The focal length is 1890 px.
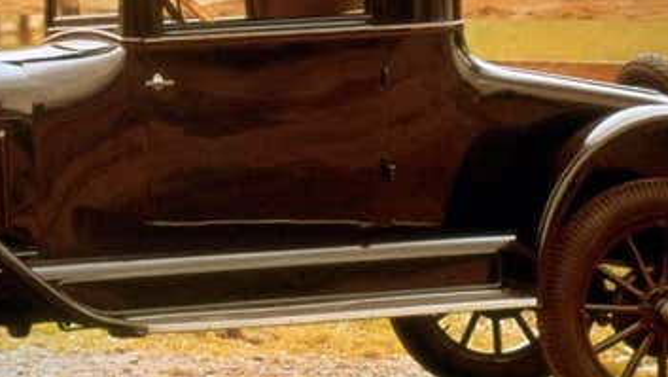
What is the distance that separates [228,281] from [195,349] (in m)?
2.42

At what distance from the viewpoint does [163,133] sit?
569cm

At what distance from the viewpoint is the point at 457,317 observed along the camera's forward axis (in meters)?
8.68

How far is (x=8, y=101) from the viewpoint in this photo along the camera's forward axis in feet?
18.6

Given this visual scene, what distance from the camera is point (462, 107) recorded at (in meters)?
5.94

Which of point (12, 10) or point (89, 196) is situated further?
point (12, 10)

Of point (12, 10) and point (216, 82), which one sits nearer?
point (216, 82)

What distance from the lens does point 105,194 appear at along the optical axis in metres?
5.70

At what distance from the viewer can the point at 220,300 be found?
5827 millimetres

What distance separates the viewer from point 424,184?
19.5ft

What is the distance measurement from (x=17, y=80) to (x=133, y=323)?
0.81 m

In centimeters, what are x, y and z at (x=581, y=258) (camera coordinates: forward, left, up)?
(593, -77, -22)

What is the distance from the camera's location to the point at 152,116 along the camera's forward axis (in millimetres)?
5683

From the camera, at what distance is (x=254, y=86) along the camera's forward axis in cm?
575

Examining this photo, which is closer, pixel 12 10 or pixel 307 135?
pixel 307 135

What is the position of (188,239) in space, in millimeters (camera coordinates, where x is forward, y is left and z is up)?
(5786, 446, -157)

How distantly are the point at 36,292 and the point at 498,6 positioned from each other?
5238mm

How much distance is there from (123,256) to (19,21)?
86.1 feet

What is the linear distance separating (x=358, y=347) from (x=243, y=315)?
2.61 meters

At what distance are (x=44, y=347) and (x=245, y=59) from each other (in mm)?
2786

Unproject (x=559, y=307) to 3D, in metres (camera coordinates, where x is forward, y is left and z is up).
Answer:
(5.91, -0.69, -0.37)
